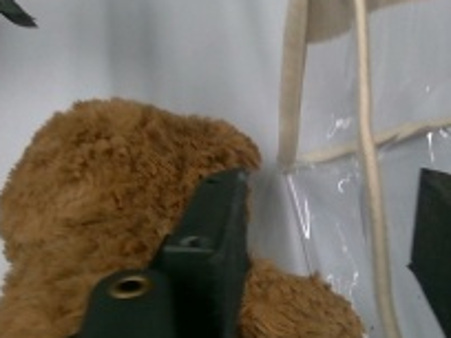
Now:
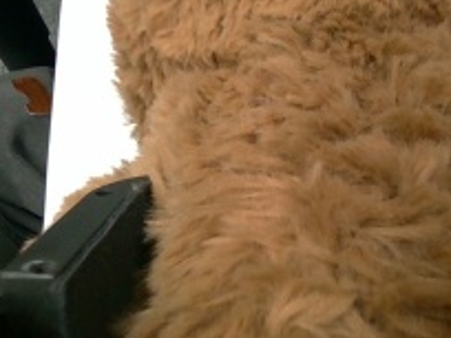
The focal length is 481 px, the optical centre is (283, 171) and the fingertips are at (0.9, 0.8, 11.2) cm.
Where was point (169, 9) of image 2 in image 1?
[21, 218]
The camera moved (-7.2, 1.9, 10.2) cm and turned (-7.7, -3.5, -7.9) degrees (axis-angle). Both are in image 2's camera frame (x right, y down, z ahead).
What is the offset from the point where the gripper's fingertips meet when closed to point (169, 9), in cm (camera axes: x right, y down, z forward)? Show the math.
Same point in image 1: (21, 218)
Lens distortion: small
With the camera's turn undone = (21, 218) rotated by (7.7, 3.5, 7.9) degrees = (58, 120)
Shift in x = 58 - 169 = -111 px
Pixels from centre = 58 - 283 = -225 px
Depth = (focal length * move right - pixels from centre * move ahead) / shift = (481 * (-7.2) - (-225) * 10.2) / (-111) = (-3463.2 - (-2295)) / (-111) = -1168.2 / (-111) = 10.5 cm
Right of the camera = (x - centre x) * depth / focal length = (169 - 283) * 10.5 / 481 = -2.5 cm
Down from the camera = (y - centre y) * depth / focal length = (9 - 171) * 10.5 / 481 = -3.5 cm
From the fingertips = (right, down, depth) - fingertips = (-2.5, -3.5, 10.5) - (0.9, 0.8, 11.2) = (-3.4, -4.3, -0.7) cm
Between the fingers? no
